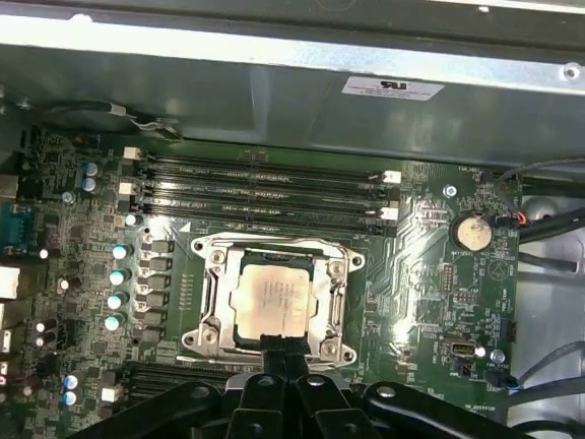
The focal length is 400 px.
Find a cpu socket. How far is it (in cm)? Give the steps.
Pixel: (267, 286)
Edges: (202, 296), (343, 306)
Apparent size = sqrt((343 - 202)^2 + (306 - 296)^2) = 141 px
Real size ≈ 8.3 cm
Depth = focal length * real size / apparent size = 400 * 8.3 / 141 = 23.5 cm
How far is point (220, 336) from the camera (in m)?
0.234
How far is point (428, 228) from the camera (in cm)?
24.2
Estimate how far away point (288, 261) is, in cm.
23.7
